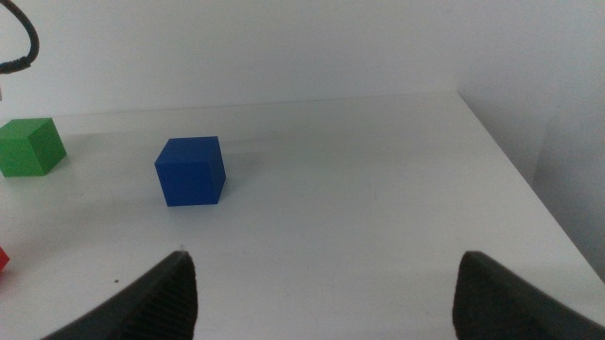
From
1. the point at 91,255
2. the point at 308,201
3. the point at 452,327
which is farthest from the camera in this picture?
the point at 308,201

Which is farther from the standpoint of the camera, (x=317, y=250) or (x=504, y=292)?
(x=317, y=250)

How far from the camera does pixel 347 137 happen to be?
53.0 cm

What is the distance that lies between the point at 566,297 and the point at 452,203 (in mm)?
126

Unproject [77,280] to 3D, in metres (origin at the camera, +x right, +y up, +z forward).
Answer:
(-0.177, -0.087, 0.347)

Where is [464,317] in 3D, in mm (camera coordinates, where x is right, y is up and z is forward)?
(44, -38, 112)

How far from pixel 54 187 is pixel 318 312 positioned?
0.344m

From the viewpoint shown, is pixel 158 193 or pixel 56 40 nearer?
pixel 158 193

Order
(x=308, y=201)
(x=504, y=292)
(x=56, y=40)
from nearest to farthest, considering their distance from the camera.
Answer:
(x=504, y=292), (x=308, y=201), (x=56, y=40)

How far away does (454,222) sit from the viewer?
1.238ft

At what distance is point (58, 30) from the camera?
579mm

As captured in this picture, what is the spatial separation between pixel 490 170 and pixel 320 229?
7.76 inches

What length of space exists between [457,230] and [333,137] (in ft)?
0.693

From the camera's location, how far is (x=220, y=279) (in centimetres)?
33.7

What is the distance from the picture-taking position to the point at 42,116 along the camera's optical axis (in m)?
0.649

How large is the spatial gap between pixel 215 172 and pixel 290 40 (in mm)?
254

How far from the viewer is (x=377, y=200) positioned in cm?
41.4

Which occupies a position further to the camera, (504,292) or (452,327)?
(452,327)

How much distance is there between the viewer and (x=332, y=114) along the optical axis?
0.592 m

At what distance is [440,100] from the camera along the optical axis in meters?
0.608

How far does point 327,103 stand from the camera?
0.626 m

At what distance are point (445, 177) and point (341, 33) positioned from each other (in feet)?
0.842

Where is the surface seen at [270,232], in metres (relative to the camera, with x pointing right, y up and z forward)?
(-0.023, -0.054, 0.382)
